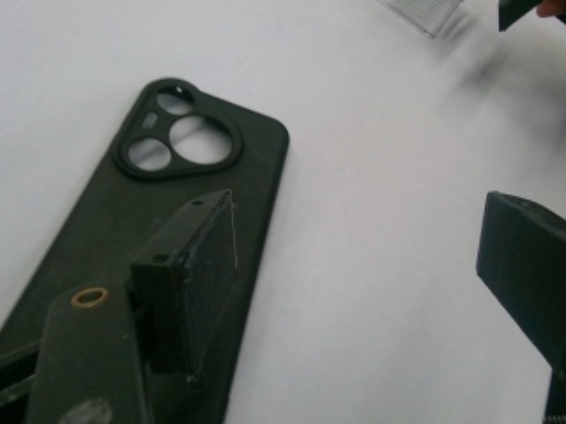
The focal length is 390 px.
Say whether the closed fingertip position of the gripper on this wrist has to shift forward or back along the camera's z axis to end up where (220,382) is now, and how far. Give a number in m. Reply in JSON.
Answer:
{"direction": "forward", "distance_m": 0.031}

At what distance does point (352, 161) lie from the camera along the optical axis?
8.90 inches

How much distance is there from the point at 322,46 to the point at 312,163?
107 mm

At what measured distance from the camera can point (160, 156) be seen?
0.604 feet

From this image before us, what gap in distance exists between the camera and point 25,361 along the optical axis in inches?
2.55

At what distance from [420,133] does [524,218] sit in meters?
0.189

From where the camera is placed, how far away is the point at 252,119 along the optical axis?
0.205 metres

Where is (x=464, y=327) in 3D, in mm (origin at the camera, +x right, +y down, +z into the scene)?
(95, 61, 192)

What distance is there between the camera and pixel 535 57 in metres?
0.369

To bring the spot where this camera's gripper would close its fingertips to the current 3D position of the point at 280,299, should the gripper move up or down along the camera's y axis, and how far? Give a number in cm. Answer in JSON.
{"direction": "down", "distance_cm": 3.7}

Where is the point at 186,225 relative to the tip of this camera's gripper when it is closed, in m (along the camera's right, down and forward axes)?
(-0.041, 0.001, -0.026)

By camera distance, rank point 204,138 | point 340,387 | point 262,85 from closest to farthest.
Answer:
point 340,387 → point 204,138 → point 262,85

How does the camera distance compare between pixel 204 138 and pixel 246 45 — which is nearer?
pixel 204 138

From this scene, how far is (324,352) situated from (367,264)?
0.167ft

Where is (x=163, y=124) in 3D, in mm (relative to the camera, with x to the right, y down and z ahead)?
(-55, -41, 185)

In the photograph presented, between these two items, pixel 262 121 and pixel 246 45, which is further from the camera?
pixel 246 45

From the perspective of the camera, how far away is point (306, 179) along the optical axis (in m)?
0.210

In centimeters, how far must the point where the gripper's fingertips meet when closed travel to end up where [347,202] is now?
10.2

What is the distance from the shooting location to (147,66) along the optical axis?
217mm

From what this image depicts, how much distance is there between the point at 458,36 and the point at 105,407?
15.45 inches

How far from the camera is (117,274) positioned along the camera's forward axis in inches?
5.83

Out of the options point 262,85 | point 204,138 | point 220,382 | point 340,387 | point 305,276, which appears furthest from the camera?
point 262,85

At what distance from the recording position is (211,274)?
85 millimetres

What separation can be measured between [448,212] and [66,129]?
0.686 feet

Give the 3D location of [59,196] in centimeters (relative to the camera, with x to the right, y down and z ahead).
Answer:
(-9.2, -0.6, 16.8)

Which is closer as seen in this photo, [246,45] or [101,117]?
[101,117]

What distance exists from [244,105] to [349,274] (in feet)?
0.370
